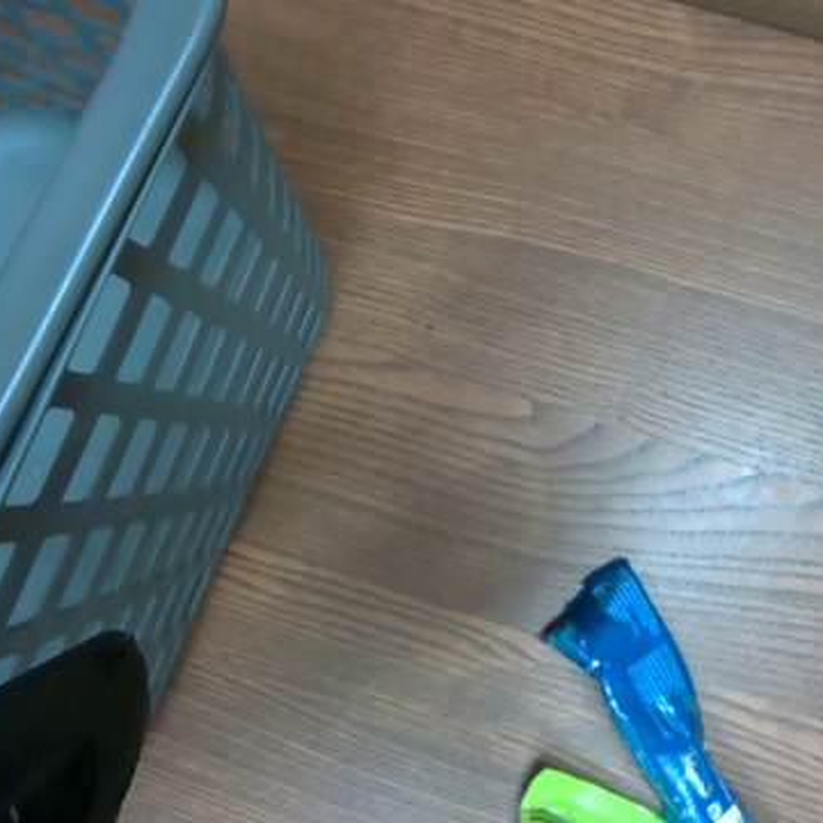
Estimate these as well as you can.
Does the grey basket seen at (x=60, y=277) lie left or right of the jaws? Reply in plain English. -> Hmm, left.
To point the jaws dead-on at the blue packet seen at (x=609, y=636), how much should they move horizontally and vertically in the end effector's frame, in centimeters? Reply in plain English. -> It's 4.4 centimeters right and 19.9 centimeters down in the gripper's frame.
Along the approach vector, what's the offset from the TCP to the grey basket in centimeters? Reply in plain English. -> 6.9 centimeters more.
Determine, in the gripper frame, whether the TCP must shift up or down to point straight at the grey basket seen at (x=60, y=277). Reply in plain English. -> To aim directly at the grey basket seen at (x=60, y=277), the end effector must shift, in its own frame, up.
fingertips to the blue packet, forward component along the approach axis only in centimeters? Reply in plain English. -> About 22.2 centimeters.
